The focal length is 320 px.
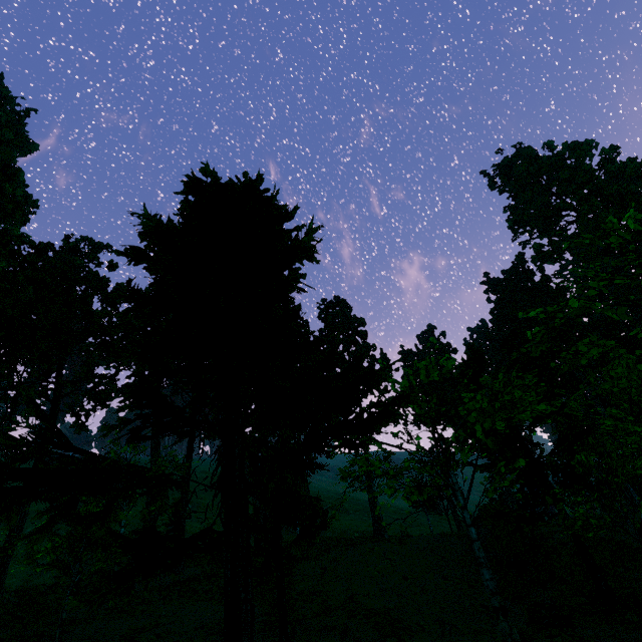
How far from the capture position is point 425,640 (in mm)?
13328

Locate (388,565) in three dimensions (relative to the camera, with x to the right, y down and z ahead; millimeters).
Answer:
(3757, 13554, 17812)

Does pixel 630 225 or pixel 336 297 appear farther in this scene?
pixel 336 297

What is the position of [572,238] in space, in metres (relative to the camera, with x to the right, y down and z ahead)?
(32.73, -10.78, 41.81)

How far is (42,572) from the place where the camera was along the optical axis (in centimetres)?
2731

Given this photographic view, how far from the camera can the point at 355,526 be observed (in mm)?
39875

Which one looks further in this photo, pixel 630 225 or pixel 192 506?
pixel 192 506

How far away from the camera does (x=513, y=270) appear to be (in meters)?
52.3

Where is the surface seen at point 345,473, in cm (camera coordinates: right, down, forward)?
(71, 445, 933)

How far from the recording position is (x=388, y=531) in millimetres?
39562

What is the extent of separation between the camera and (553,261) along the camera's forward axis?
141 ft

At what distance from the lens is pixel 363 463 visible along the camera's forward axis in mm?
9430

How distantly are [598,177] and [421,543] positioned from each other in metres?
47.0

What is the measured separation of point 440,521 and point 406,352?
2940 cm

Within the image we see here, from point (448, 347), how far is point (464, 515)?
4969 centimetres

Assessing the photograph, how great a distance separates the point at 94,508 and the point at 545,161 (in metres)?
63.0

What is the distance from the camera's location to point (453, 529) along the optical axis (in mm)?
46250

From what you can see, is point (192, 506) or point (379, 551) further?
point (192, 506)

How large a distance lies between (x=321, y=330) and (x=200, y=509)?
32.9 metres

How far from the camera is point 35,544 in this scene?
310 centimetres

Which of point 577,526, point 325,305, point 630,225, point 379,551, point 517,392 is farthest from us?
point 325,305

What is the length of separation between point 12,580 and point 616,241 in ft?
154

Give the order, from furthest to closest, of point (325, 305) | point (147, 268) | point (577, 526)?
point (325, 305) → point (577, 526) → point (147, 268)
